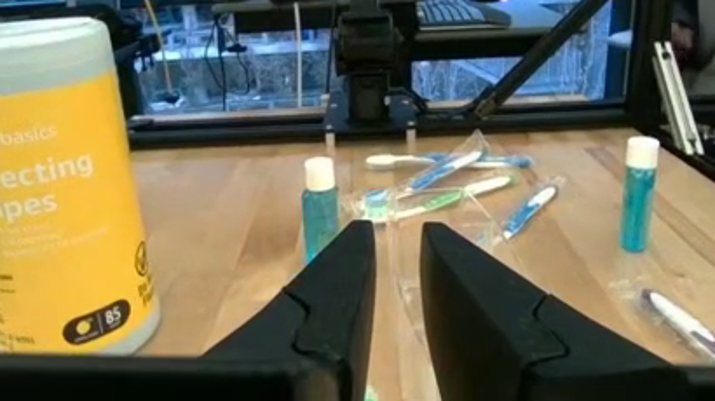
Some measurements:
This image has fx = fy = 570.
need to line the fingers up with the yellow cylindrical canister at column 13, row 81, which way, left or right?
left

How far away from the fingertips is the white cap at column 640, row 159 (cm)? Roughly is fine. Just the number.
40

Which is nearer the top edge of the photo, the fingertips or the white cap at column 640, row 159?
the white cap at column 640, row 159

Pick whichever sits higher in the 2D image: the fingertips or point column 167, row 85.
point column 167, row 85

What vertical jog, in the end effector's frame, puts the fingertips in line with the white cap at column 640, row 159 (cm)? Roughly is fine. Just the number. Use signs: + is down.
10

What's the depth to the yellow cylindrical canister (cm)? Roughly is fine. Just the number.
29

